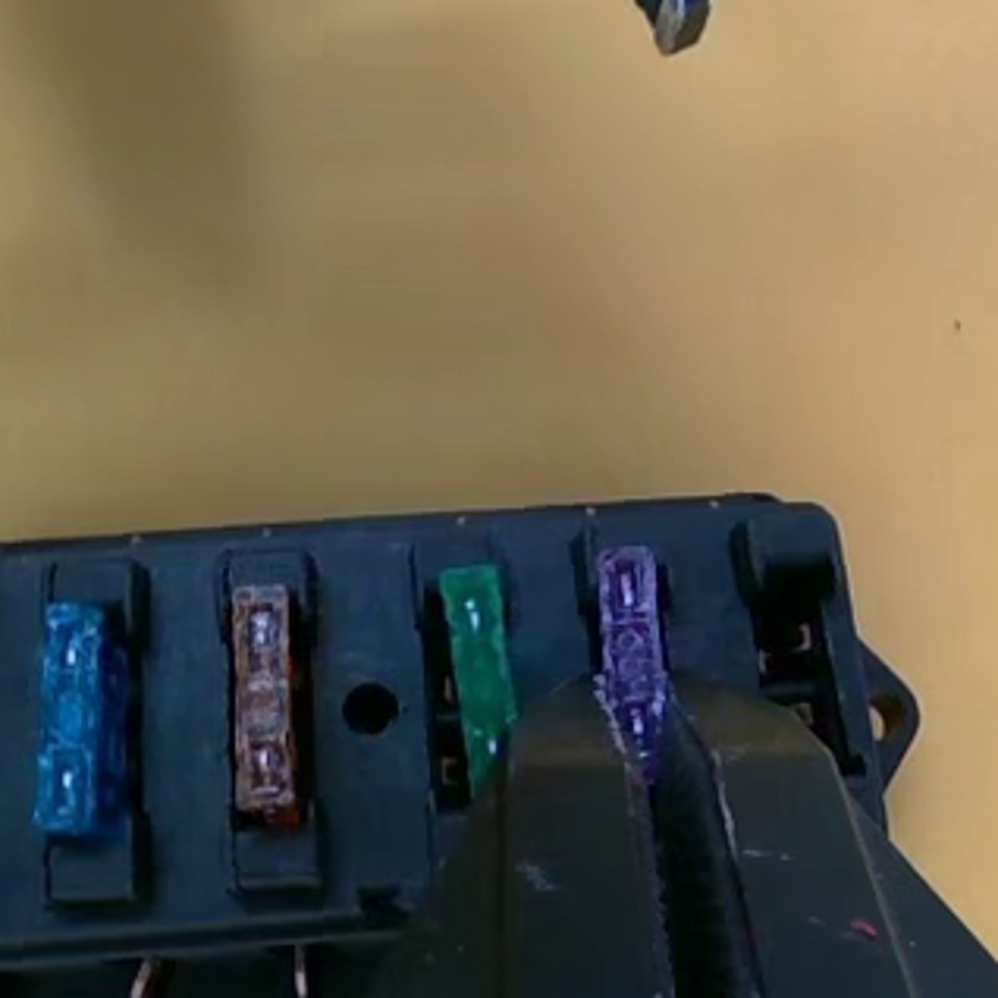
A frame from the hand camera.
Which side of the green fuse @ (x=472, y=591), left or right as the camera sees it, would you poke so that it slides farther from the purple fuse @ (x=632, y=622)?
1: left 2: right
2
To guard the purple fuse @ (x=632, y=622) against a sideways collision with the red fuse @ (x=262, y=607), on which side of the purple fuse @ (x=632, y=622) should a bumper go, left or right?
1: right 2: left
2
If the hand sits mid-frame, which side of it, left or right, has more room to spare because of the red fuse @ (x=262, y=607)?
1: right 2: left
1
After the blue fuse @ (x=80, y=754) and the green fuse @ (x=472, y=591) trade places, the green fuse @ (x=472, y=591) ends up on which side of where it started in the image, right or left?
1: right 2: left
2
